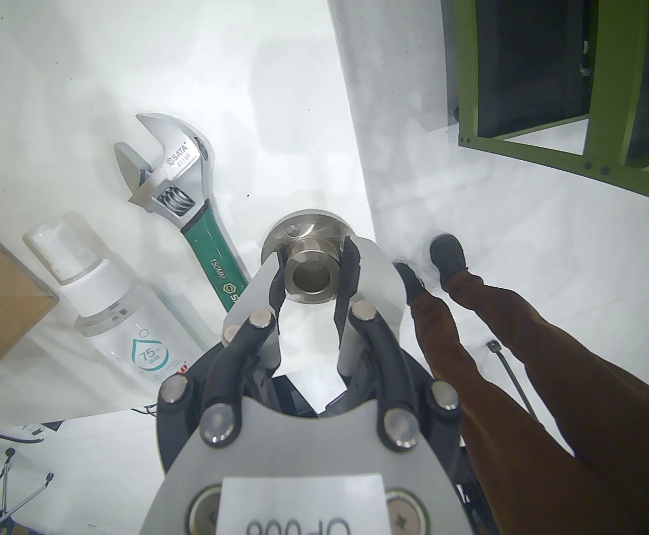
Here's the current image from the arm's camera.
1. Tell me which of pixel (x=533, y=362) and pixel (x=255, y=44) sits nearer to the lens. Tell me briefly.
I'd say pixel (x=255, y=44).
2. depth from camera for pixel (x=147, y=272)
(Unit: millimeters) Roughly is fine. Tell me briefly.
The camera is 143 mm from pixel (x=147, y=272).
3. Where along the depth axis is pixel (x=564, y=303), counting from the camera in millimeters? Roughly is fine. Tell me briefly.
I'd estimate 1047 mm.
4. Along the viewing direction, how far away is pixel (x=173, y=243) in millimeters? Roughly is fine. Tell me briefly.
It's about 135 mm away.
